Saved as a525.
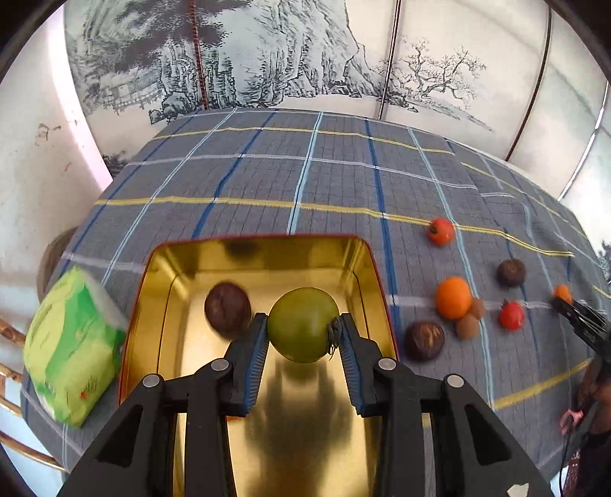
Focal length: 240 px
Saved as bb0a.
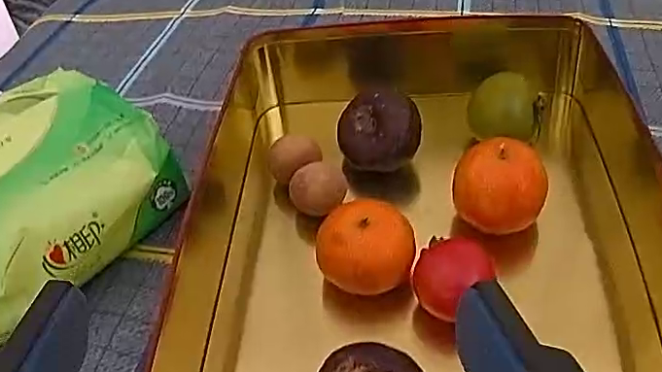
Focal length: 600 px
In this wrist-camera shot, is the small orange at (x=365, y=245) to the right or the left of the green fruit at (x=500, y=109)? Left
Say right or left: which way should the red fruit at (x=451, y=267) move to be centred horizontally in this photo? Left
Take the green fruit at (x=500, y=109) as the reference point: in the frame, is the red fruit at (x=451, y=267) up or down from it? Down
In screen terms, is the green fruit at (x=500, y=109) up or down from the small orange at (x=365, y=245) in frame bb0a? Up
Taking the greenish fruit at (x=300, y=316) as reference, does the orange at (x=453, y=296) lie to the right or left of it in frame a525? Right
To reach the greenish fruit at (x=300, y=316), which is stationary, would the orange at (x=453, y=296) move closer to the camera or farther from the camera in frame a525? Closer
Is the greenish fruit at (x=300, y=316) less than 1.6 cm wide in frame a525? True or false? False
